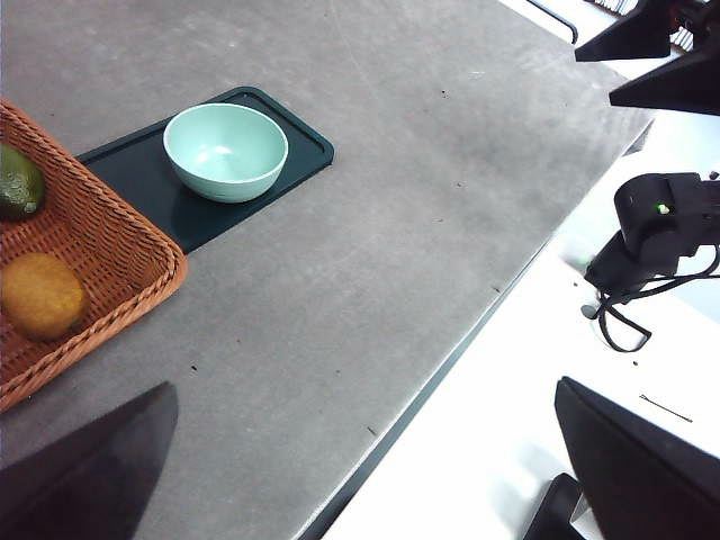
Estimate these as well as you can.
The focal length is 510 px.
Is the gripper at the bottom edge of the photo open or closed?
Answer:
It is open.
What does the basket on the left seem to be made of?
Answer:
It seems to be made of woven brown wicker or a wicker-like material.
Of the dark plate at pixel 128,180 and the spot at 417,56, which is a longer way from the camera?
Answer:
the spot at 417,56
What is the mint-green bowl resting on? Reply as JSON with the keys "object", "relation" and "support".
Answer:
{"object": "mint-green bowl", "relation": "on", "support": "dark tray"}
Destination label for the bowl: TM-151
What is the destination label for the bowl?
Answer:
TM-151
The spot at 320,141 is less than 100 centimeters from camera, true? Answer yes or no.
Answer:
yes
